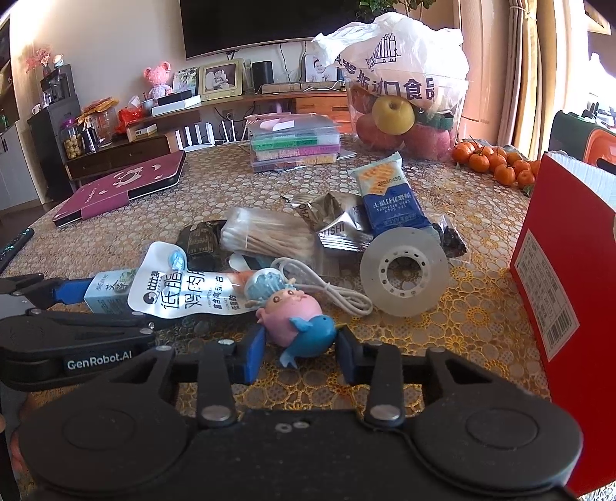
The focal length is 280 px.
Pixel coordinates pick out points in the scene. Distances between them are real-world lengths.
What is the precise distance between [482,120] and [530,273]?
1.480 m

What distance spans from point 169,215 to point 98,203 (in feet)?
0.523

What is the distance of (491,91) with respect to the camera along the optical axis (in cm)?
102.9

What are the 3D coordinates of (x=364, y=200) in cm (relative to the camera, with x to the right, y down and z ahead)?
(4.8, -4.9, 21.7)

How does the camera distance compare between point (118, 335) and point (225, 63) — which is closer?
point (118, 335)

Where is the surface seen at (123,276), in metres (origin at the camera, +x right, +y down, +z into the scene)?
(-0.132, 0.010, 0.183)

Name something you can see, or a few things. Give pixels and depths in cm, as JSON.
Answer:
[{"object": "pink toy", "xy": [293, 320], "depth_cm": 14.5}]

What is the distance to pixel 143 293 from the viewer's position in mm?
160

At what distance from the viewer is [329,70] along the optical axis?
4.856 ft

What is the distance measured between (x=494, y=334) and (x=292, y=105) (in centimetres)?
158.7

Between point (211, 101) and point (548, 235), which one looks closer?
point (548, 235)

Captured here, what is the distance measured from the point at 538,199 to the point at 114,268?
38.3cm

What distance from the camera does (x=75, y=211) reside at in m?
0.351

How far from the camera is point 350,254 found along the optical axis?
0.217 metres

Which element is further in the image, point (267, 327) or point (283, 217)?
point (283, 217)

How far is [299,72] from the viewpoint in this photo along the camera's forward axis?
154.1cm

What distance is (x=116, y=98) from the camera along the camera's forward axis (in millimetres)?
1656

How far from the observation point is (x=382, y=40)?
0.977ft
